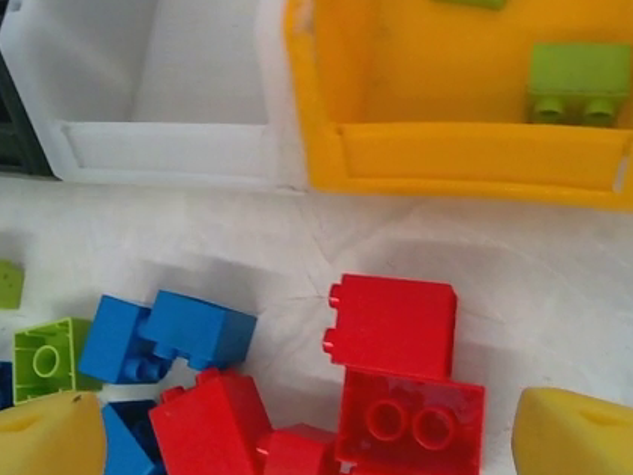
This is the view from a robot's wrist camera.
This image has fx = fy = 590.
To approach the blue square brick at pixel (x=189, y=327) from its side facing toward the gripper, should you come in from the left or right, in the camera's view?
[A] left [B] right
B
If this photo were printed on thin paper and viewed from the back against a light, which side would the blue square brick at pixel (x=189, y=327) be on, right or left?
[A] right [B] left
A
